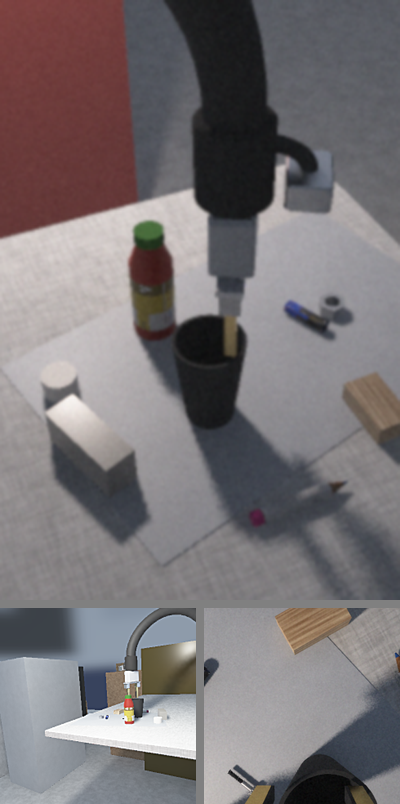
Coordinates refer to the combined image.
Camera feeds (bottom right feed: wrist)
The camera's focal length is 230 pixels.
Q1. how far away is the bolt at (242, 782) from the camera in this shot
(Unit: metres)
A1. 0.236 metres

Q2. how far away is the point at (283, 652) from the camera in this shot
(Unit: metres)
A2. 0.242 metres

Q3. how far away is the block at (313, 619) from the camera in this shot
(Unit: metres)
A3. 0.221 metres

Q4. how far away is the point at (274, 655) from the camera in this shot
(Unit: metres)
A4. 0.243 metres

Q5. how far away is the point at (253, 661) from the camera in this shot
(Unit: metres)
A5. 0.243 metres

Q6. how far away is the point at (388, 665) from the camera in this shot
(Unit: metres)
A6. 0.241 metres

